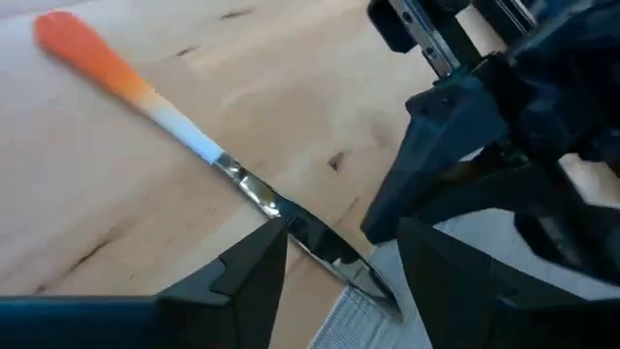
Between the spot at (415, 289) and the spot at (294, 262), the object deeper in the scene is the spot at (294, 262).
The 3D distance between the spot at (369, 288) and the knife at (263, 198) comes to 7.6 cm.
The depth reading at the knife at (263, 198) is 16.1 cm.
